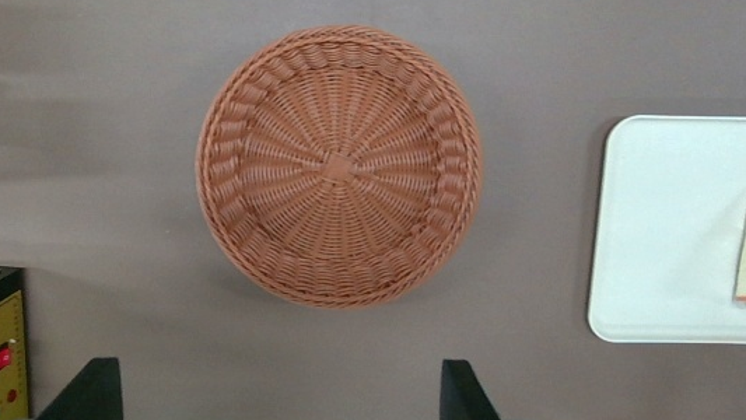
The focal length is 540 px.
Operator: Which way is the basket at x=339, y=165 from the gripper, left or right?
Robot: Right.
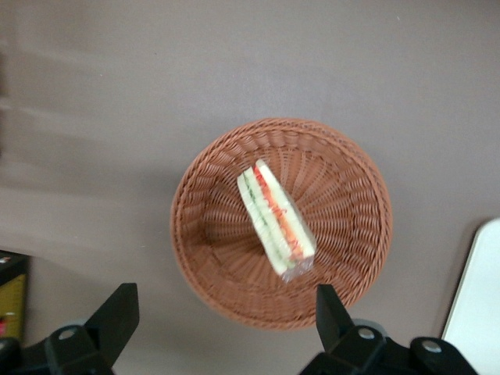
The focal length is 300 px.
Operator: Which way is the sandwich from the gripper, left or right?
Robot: Right.
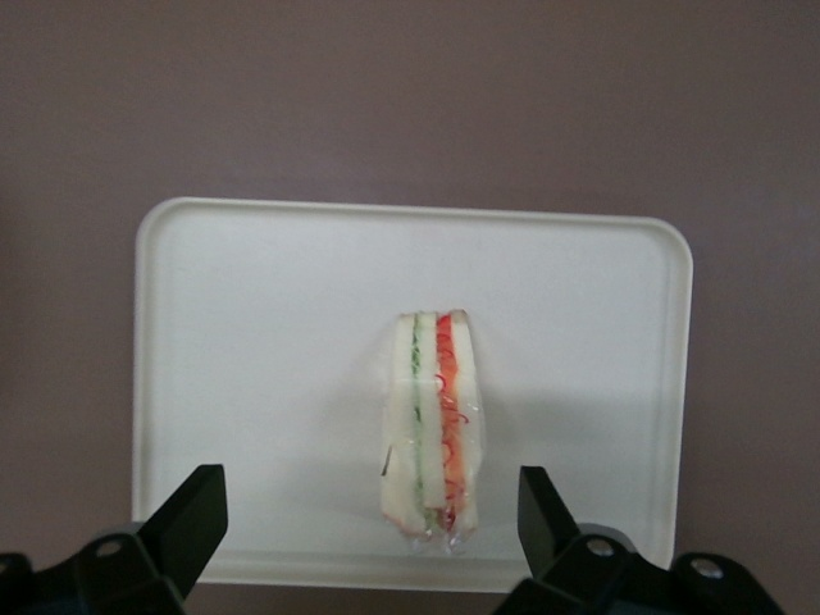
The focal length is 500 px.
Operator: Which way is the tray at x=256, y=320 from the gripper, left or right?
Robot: Left.
